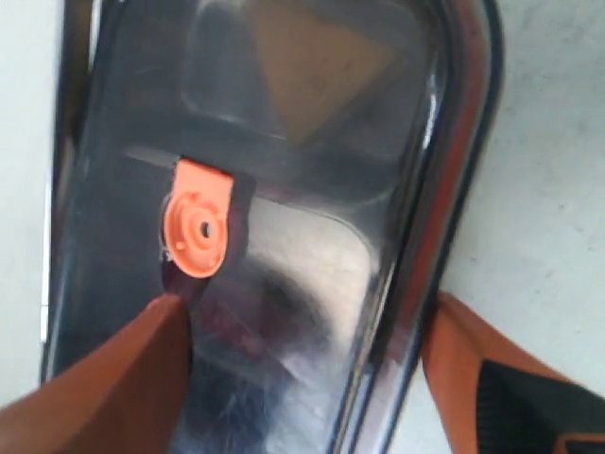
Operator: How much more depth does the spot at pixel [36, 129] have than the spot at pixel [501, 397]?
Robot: Around 20.9 cm.
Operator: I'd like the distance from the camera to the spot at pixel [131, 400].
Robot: Around 8.2 cm.
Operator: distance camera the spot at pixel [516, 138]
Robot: Around 17.3 cm.
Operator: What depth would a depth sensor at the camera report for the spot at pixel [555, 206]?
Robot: Around 17.2 cm.
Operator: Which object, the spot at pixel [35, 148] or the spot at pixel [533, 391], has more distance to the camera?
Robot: The spot at pixel [35, 148].
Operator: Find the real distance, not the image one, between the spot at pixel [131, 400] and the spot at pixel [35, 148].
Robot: Around 25.8 cm.
